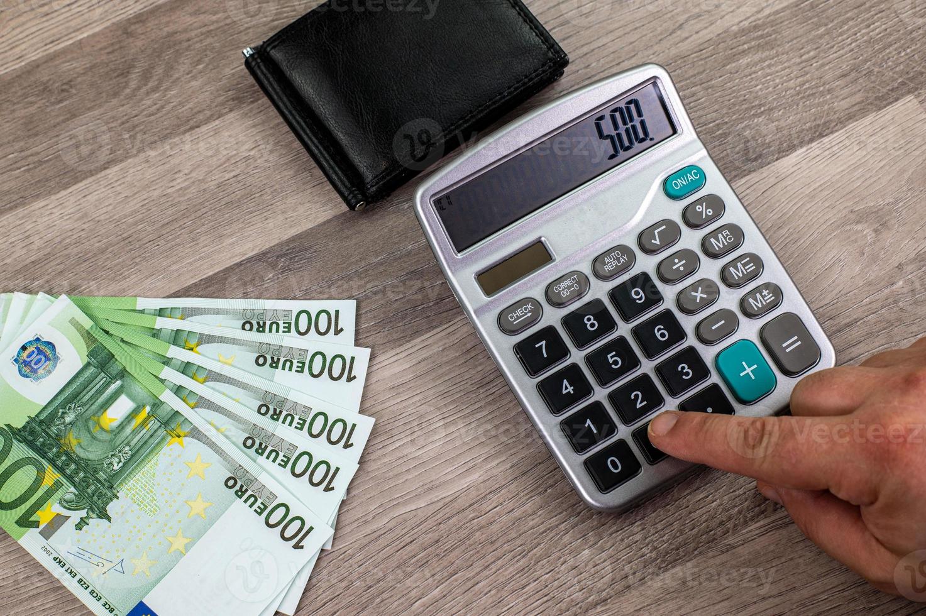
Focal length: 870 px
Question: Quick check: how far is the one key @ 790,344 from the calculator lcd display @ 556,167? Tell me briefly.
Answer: It comes to 11.5 cm.

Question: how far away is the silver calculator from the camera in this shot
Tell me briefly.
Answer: Around 34.5 cm.

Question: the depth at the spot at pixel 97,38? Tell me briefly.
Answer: 39.2 cm or so.

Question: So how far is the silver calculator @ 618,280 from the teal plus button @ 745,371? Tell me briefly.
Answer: ~6.0 cm

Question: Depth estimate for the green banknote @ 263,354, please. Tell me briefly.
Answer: About 37.7 cm.

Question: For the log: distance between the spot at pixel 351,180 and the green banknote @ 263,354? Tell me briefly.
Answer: I get 8.5 cm.

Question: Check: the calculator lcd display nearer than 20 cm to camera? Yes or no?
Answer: No.

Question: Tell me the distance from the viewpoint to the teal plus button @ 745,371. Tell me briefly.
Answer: About 33.6 cm.

